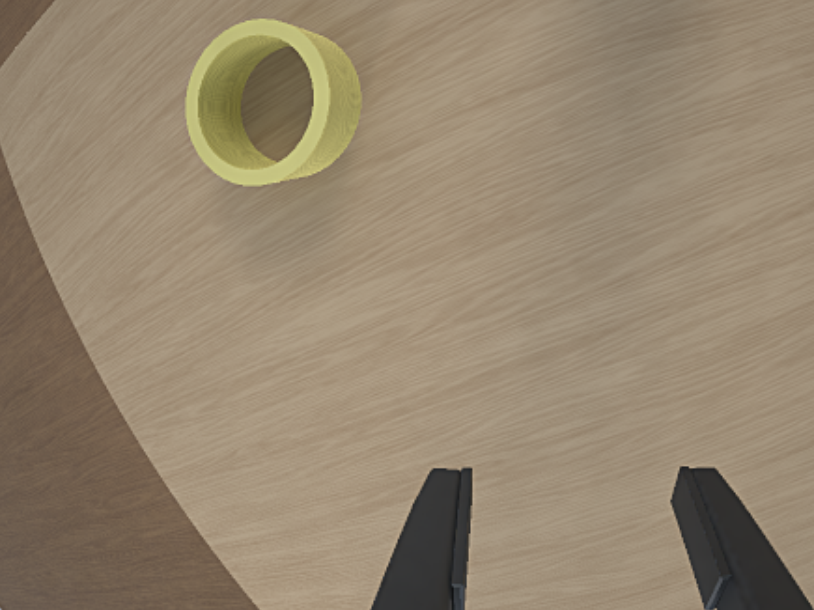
> Is the roll of tape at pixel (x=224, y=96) within a radius of 0.17 meters around the gripper fingertips? Return a boolean.
false
> Is the spot at pixel (x=783, y=396) within a radius of 0.2 meters around the gripper fingertips? Return a boolean.
false
> Is the spot at pixel (x=609, y=374) within a radius of 0.1 meters around the gripper fingertips? Return a boolean.
false
> Is the spot at pixel (x=206, y=55) within a radius of 0.2 meters around the gripper fingertips? Return a boolean.
false
